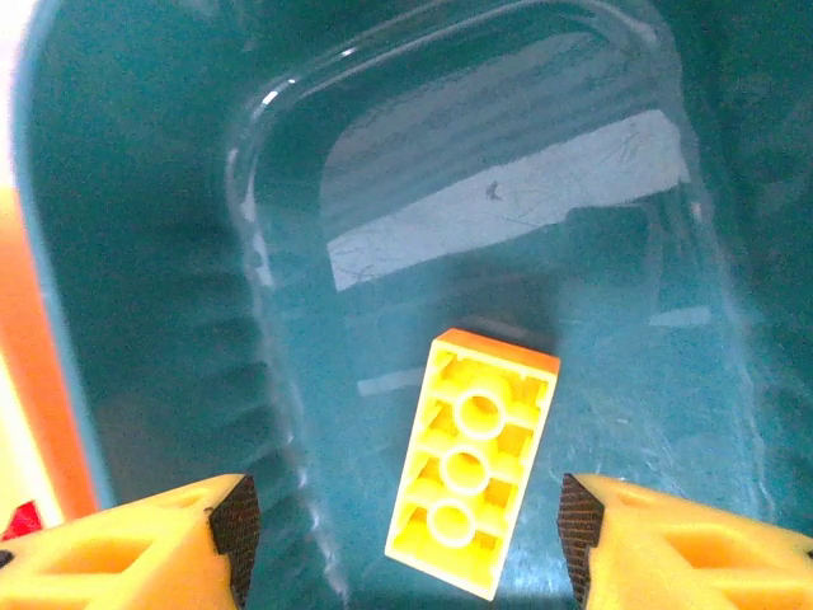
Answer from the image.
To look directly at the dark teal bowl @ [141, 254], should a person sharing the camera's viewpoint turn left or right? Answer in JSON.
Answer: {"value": "left"}
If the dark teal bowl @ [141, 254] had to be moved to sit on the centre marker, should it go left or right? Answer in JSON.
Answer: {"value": "right"}
